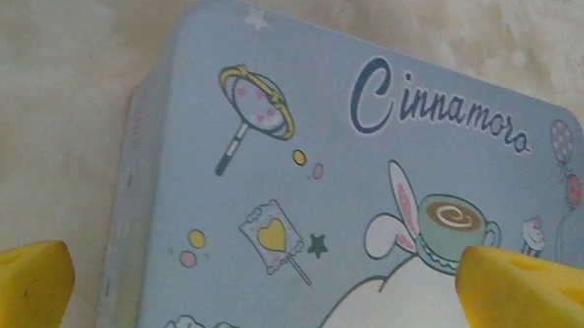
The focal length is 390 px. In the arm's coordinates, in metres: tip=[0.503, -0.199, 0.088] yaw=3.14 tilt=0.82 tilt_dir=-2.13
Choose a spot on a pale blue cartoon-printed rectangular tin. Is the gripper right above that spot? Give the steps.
Pale blue cartoon-printed rectangular tin: at (312, 174)
Spot straight below the gripper: (264, 264)
Error right in the image ≈ 0.009 m
Error up in the image ≈ 0.021 m
Image right, in the arm's axes = (cos(yaw), sin(yaw)) = (cos(3.14), sin(3.14)) = (-1.000, 0.002)
Image up, in the arm's axes = (-sin(yaw), cos(yaw)) = (-0.002, -1.000)
Move = error right * image right + error up * image up = 0.009 * (-1.000, 0.002) + 0.021 * (-0.002, -1.000) = (-0.009, -0.021) m
New position = tip + move = (0.503, -0.199) + (-0.009, -0.021) = (0.494, -0.220) m
Distance to move = sqrt((-0.009)^2 + (-0.021)^2) = 0.023 m
Lined up (within 0.02 m)? 0.023 >= 0.02, so no
